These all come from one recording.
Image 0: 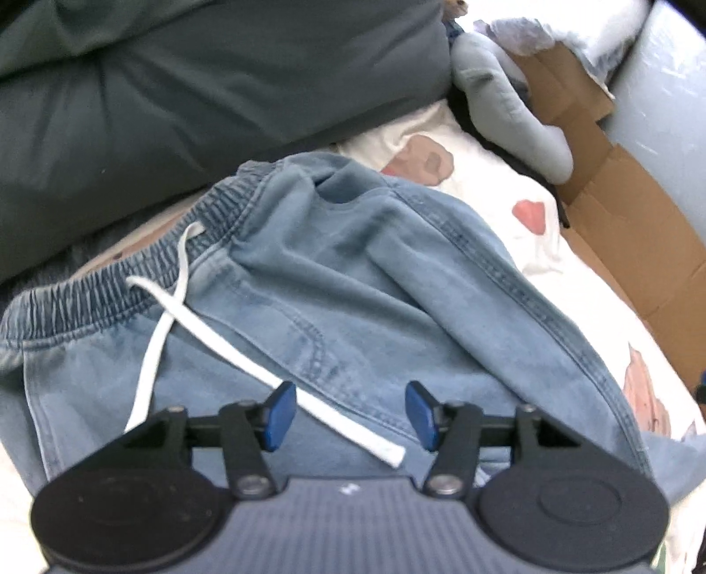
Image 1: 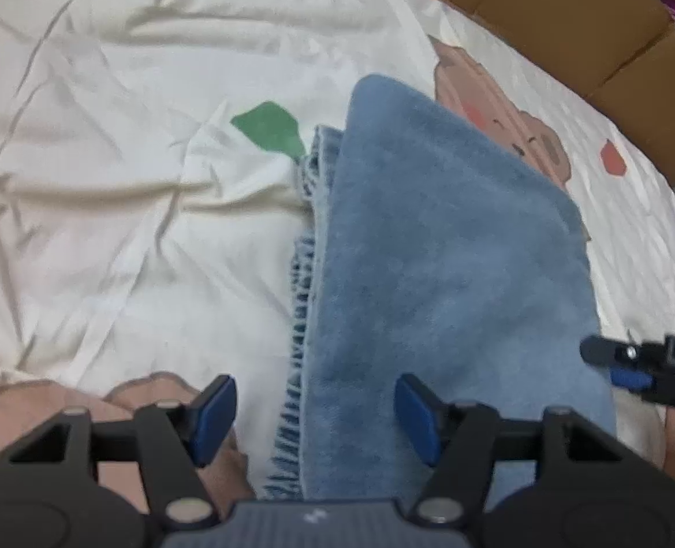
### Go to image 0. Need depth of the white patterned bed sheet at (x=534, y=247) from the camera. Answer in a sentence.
The z-distance from the camera to the white patterned bed sheet at (x=534, y=247) is 33.2 cm.

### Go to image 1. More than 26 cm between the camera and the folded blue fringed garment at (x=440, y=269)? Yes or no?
no

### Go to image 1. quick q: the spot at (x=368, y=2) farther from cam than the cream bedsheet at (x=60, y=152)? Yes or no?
yes

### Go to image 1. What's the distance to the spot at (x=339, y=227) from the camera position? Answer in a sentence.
The spot at (x=339, y=227) lies at roughly 15.3 cm from the camera.

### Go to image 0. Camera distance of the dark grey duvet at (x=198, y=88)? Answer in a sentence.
The depth of the dark grey duvet at (x=198, y=88) is 20.2 cm.

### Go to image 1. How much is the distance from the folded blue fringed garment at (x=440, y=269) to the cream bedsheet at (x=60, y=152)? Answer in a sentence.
The distance of the folded blue fringed garment at (x=440, y=269) from the cream bedsheet at (x=60, y=152) is about 18.2 cm.

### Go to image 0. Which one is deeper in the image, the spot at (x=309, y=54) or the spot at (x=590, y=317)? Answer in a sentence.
Of the two, the spot at (x=590, y=317) and the spot at (x=309, y=54), the farther is the spot at (x=590, y=317).

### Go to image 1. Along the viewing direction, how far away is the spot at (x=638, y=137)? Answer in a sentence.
Looking through the camera, the spot at (x=638, y=137) is about 47.1 cm away.

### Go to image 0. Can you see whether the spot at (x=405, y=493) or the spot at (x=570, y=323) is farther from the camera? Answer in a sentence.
Looking at the spot at (x=405, y=493) and the spot at (x=570, y=323), the one further back is the spot at (x=570, y=323).

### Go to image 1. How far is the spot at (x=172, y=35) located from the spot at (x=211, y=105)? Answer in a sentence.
The actual distance between the spot at (x=172, y=35) and the spot at (x=211, y=105) is close to 6.3 cm.

